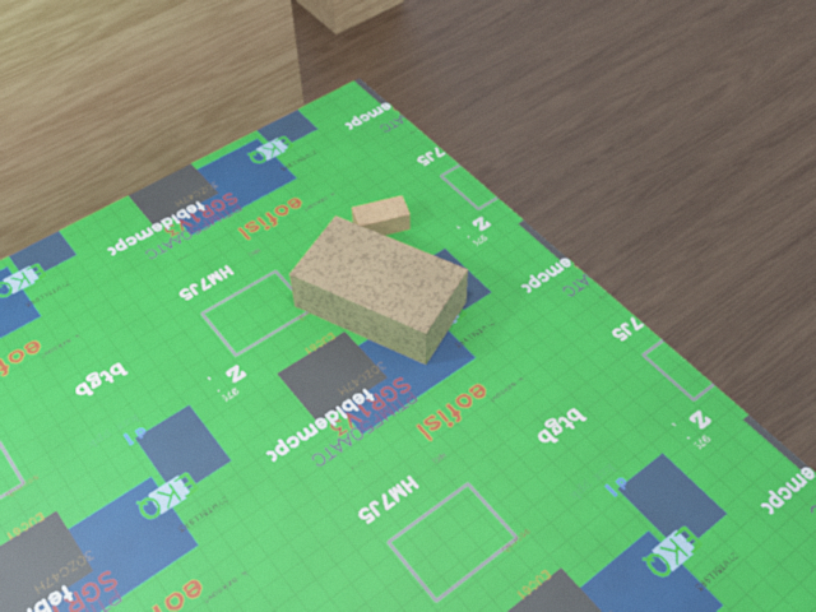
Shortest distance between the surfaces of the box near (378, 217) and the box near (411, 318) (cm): 2.2 centimeters
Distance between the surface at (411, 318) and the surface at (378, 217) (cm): 17.6 centimeters
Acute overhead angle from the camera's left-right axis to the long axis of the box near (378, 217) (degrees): 18°
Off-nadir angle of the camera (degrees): 37°
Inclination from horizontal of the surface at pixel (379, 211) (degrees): 0°
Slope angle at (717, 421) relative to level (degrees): 0°
